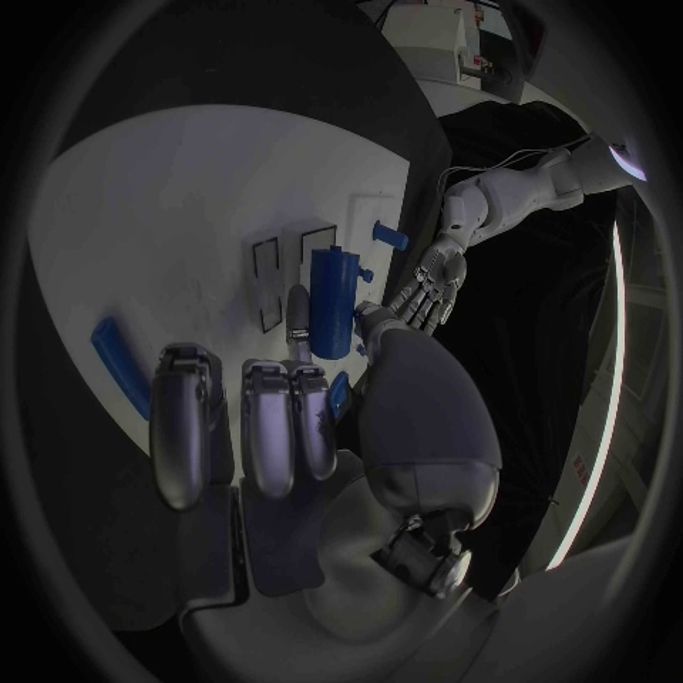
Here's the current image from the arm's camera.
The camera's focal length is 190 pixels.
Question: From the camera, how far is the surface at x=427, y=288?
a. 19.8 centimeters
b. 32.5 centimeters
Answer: b.

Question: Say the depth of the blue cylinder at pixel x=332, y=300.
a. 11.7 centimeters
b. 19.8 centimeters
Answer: a.

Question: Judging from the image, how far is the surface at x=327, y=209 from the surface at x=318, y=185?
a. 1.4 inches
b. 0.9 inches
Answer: b.

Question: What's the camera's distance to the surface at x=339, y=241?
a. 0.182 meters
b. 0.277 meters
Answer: a.

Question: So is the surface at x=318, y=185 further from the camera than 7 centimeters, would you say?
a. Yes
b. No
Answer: a.

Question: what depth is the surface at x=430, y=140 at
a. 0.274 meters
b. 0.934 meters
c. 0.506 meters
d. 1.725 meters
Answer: a.

